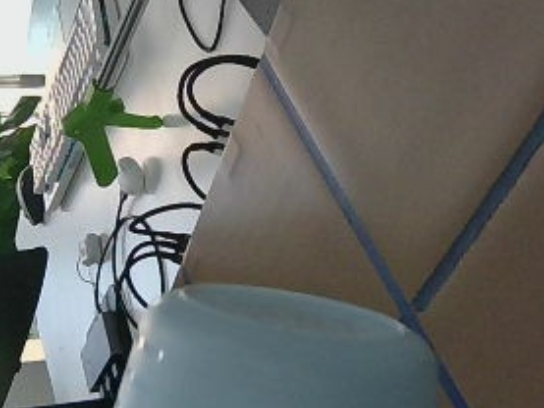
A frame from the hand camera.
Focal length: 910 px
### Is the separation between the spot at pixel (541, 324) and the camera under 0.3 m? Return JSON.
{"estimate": false}

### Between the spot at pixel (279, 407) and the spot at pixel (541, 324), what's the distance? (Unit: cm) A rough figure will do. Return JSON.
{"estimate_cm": 33}

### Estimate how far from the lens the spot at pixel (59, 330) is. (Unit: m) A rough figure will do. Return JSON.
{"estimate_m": 1.49}

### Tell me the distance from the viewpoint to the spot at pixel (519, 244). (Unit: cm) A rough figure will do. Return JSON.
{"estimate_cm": 46}

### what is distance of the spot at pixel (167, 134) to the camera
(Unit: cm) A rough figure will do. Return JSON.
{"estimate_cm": 104}

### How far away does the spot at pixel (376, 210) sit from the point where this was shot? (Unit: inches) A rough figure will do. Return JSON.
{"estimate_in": 22}

